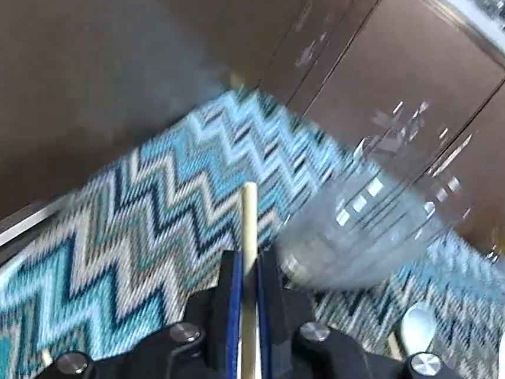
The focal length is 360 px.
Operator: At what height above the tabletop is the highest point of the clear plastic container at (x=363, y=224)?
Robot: 131 mm
